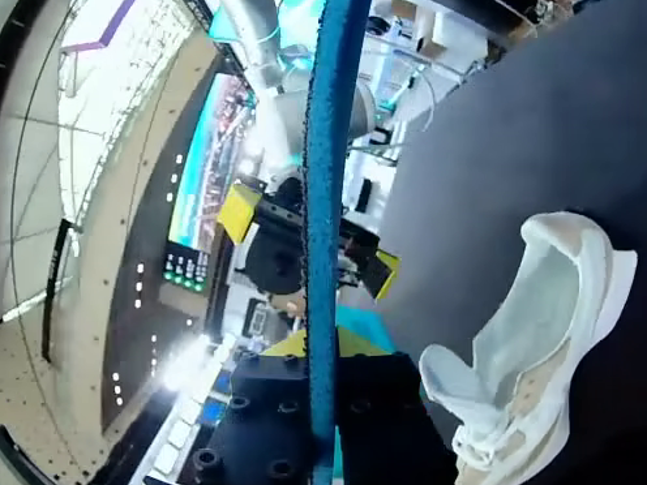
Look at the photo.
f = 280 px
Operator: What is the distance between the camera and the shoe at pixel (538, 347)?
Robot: The depth is 16.0 centimeters.
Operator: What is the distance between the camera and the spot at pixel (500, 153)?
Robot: The depth is 37.1 centimeters.
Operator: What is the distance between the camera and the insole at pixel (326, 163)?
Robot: The depth is 5.6 centimeters.
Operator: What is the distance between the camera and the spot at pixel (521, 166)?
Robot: The depth is 31.3 centimeters.
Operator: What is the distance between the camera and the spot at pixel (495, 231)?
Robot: The depth is 35.7 centimeters.
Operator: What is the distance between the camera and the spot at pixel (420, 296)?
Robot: The depth is 54.7 centimeters.
